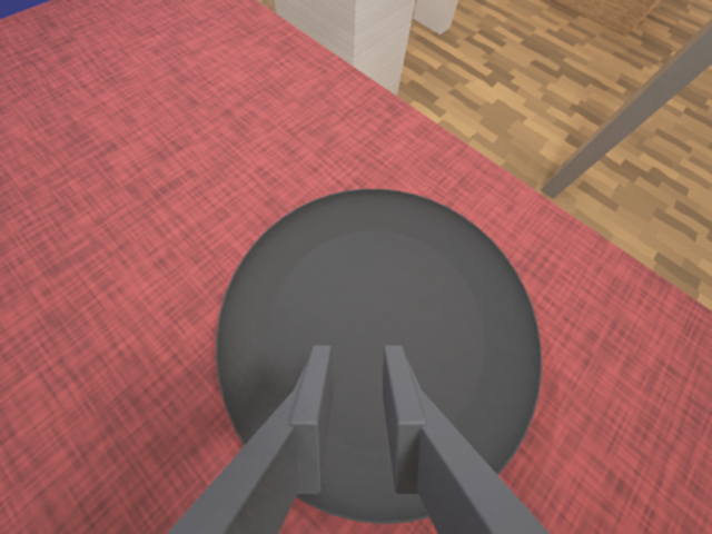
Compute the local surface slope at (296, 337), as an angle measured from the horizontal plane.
about 0 deg

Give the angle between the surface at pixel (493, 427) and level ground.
about 29 deg

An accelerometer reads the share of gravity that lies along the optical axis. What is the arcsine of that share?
about 68 deg

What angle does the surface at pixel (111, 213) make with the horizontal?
about 0 deg

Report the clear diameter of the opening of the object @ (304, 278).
about 0.214 m

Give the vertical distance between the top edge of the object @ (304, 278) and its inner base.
about 0.017 m

